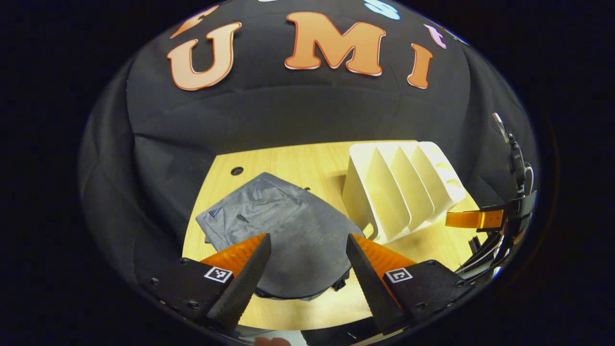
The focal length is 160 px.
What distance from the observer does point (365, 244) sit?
0.119 metres

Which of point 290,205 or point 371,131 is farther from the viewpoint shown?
point 371,131

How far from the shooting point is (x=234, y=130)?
555 mm

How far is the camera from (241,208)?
0.385m

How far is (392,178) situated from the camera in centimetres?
33.9

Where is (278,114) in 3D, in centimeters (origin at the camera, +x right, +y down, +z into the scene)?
(-10.4, -26.7, 54.0)

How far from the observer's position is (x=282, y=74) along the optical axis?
401 millimetres

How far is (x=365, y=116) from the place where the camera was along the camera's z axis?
1.991ft

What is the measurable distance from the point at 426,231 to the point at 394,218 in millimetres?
197

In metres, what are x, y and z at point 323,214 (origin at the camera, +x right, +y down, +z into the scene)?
(0.039, 0.100, 0.340)

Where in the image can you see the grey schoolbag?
(288, 230)

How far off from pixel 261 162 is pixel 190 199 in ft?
1.610

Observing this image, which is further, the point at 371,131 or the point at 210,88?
the point at 371,131

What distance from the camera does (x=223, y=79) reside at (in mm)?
359

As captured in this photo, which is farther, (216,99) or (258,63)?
(216,99)

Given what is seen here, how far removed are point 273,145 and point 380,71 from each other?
0.594 m

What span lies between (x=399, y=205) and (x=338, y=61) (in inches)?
21.35

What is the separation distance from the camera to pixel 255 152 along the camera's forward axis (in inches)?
26.34

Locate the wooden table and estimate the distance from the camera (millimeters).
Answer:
[288,163], 606 millimeters
